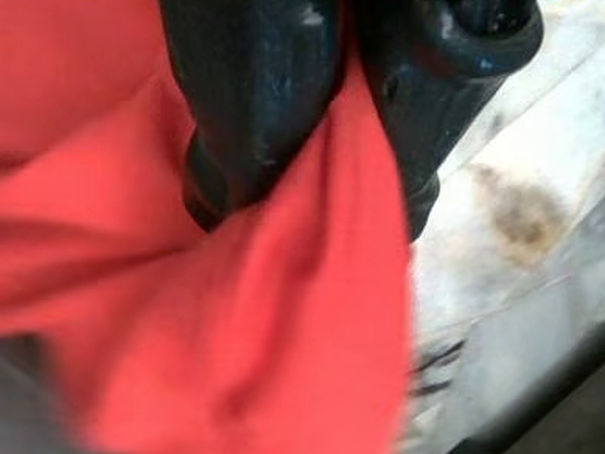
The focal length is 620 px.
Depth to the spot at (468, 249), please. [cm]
94.9 centimetres.
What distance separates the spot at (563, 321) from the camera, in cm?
110.4 centimetres.
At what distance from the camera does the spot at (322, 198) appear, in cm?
6.3 centimetres.
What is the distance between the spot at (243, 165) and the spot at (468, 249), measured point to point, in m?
0.923 metres.
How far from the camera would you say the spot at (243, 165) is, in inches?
2.6 inches.
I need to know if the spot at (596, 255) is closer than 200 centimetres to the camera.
Yep.
